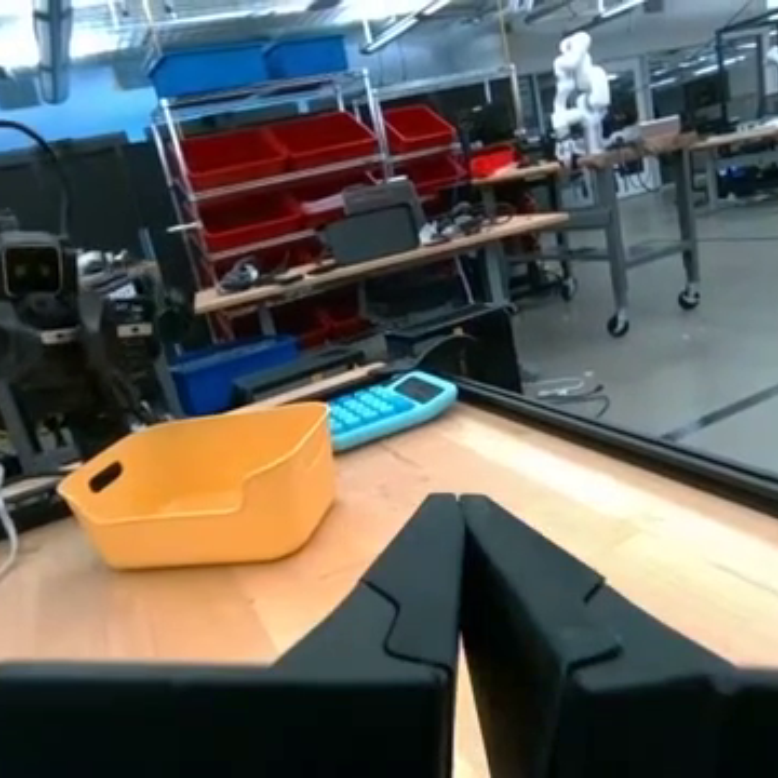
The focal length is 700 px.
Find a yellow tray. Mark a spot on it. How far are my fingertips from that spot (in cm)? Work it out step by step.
Where the fingertips would meet: pixel (456, 513), depth ≈ 10.9 cm
Yellow tray: pixel (206, 476), depth ≈ 62.7 cm
Forward = object depth - fingertip depth = 62.7 - 10.9 = 51.8 cm
Right of the fingertips ≈ -17.4 cm
Down from the fingertips ≈ 5.6 cm
Straight-line distance = √(forward² + right² + down²) = √(51.8² + (-17.4)² + 5.6²) = 54.9 cm
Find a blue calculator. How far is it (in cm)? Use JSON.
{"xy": [383, 409], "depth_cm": 69.7}
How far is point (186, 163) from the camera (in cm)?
317.5
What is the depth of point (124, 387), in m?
0.593
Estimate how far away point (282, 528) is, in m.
0.488
